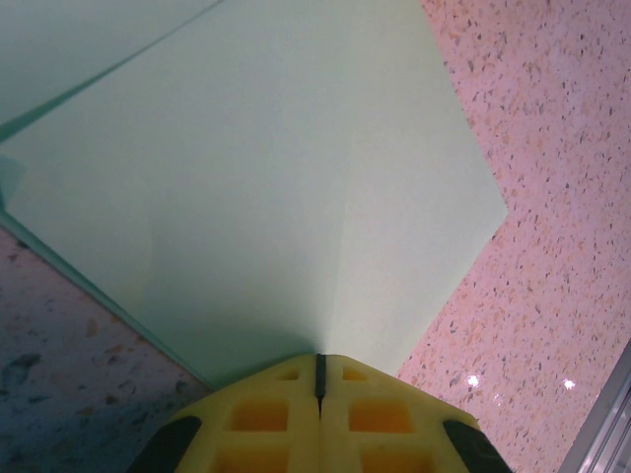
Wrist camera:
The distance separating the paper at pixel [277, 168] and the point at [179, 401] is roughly 5.2 cm.
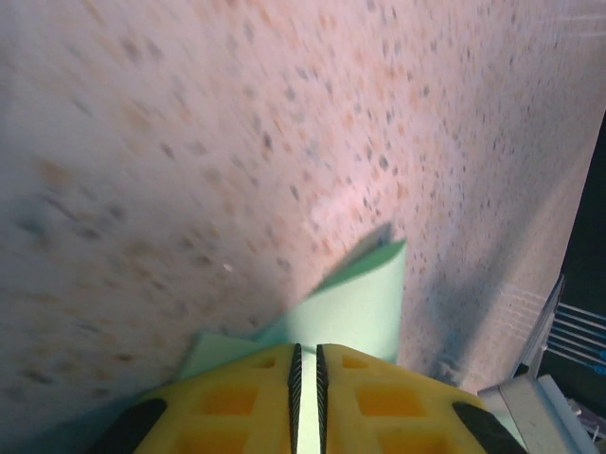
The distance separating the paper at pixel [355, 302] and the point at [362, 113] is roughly 5.1 cm.
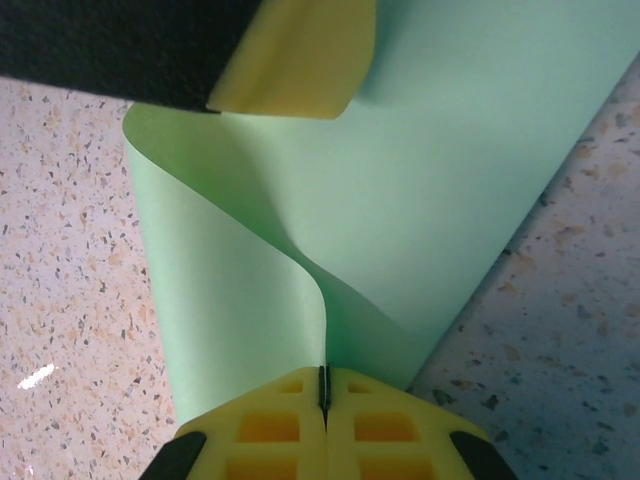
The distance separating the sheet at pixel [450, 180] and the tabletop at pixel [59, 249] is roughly 13.4 cm.
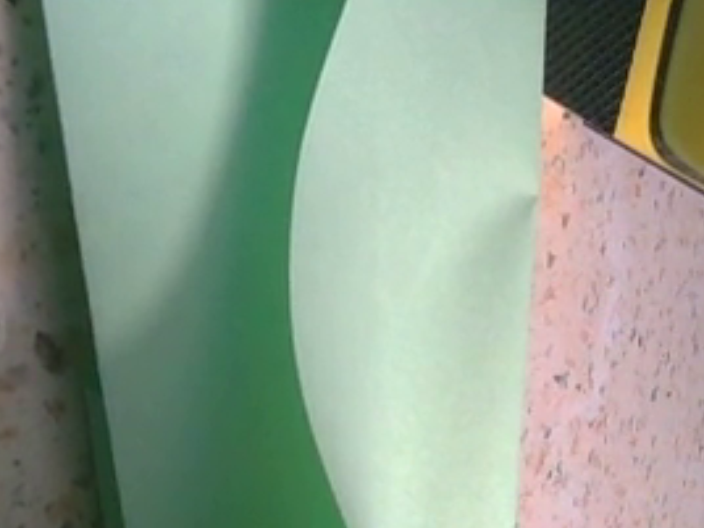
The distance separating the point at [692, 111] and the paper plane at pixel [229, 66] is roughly 3.5 cm.
